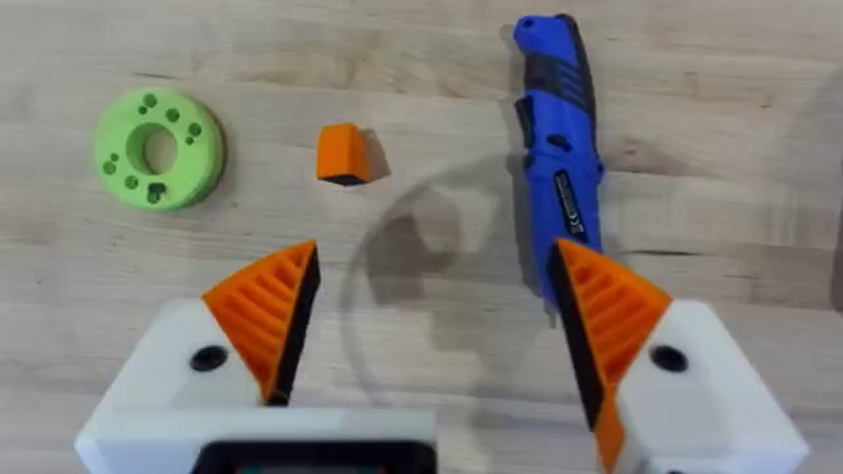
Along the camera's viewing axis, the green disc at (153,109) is 34.7 centimetres out.
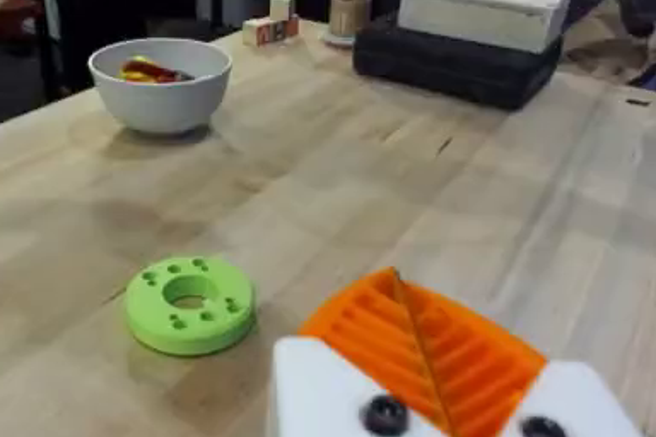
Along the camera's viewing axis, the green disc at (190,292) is 44.7 centimetres out.
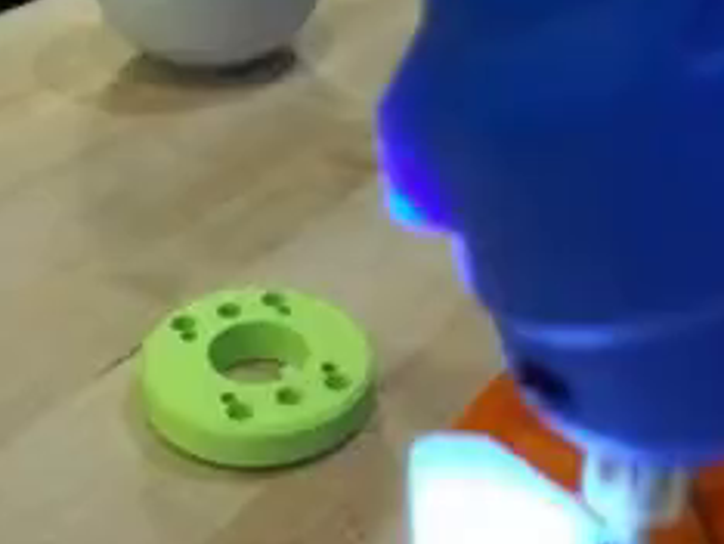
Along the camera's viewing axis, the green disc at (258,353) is 44.7 centimetres out.
